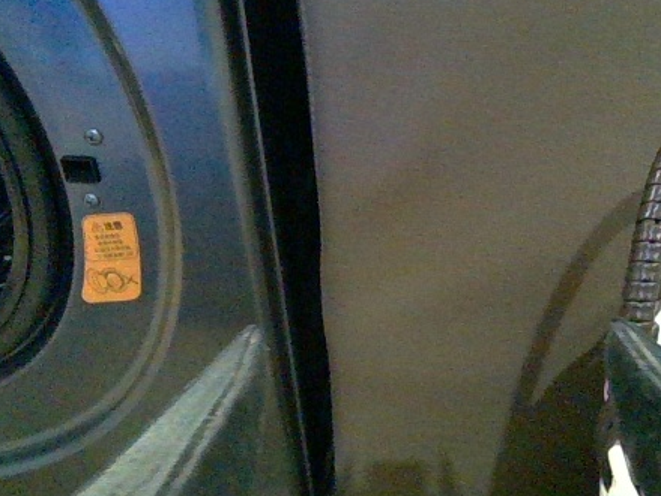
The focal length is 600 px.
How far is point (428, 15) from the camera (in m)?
0.26
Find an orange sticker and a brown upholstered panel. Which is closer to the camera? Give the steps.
Orange sticker: pixel (111, 257), depth ≈ 32.2 cm
Brown upholstered panel: pixel (493, 136), depth ≈ 28.5 cm
Depths: 28.5 < 32.2
Closer to the camera: brown upholstered panel
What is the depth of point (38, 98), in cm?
27.8
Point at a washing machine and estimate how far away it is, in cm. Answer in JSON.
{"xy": [179, 136], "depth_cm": 28.4}
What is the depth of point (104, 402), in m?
0.37
